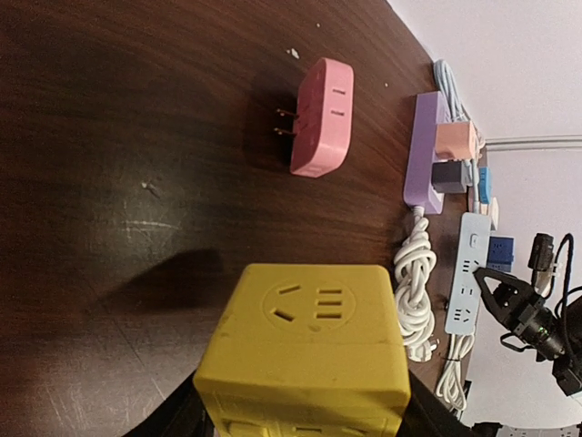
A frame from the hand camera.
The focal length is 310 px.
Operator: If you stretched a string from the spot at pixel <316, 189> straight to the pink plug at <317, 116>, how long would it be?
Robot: I'd say 7.2cm.
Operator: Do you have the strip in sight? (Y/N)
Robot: Y
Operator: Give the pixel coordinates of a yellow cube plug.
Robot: <304, 340>
